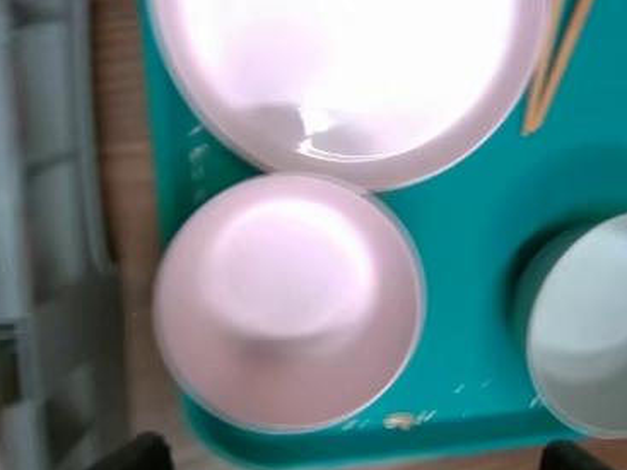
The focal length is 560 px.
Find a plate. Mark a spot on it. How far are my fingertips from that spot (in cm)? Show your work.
Where the fingertips would meet: pixel (351, 463), depth: about 9.5 cm
Plate: pixel (347, 50), depth: about 27.7 cm
Ahead = object depth - fingertip depth = 27.7 - 9.5 = 18.2 cm
Right of the fingertips: about -0.4 cm
Down from the fingertips: about -14.2 cm
Total distance = sqrt(ahead^2 + right^2 + down^2) = sqrt(18.2^2 + (-0.4)^2 + (-14.2)^2) = 23.1 cm
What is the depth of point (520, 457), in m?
0.344
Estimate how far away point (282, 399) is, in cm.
27.3
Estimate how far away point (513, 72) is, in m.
0.277
